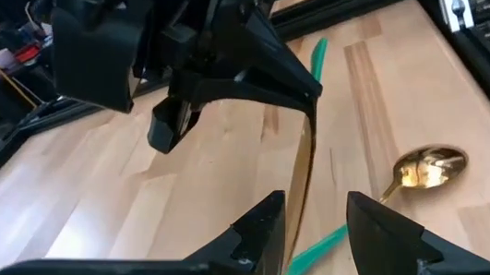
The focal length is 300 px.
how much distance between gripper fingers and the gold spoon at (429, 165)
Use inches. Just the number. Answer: 4.6
